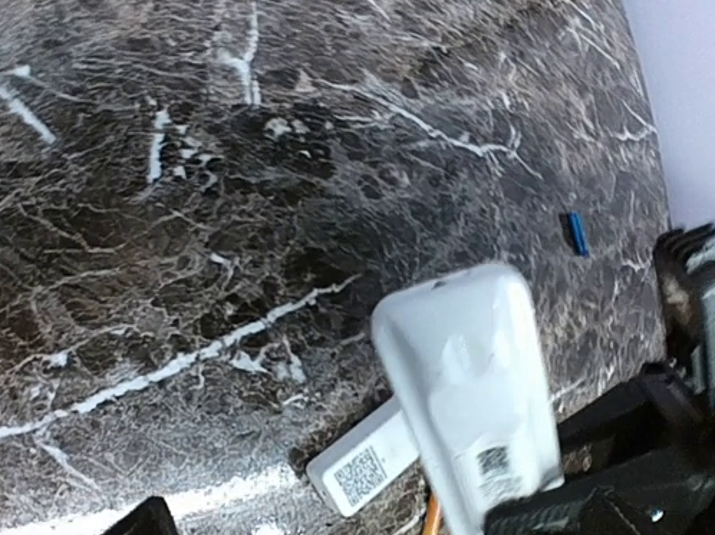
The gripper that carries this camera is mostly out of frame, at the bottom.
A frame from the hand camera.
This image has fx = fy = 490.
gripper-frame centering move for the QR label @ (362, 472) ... left: 0.6 cm / down: 12.3 cm
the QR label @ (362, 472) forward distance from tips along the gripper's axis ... 12.7 cm
